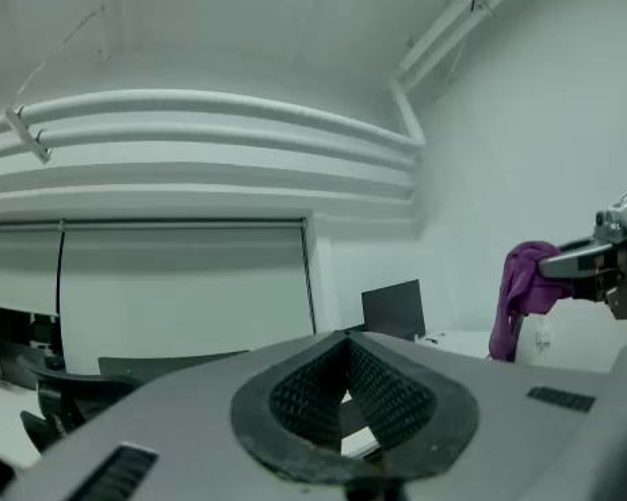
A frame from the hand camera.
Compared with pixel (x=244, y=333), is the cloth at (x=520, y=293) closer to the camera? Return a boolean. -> true
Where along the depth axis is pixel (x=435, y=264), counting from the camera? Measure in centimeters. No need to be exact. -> 156 centimeters
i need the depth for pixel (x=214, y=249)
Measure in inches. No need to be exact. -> 51 inches
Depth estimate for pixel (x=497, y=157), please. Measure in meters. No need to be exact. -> 1.01 meters
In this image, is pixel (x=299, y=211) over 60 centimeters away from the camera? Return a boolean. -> true
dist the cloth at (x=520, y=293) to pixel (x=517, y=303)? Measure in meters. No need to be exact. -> 0.02 meters
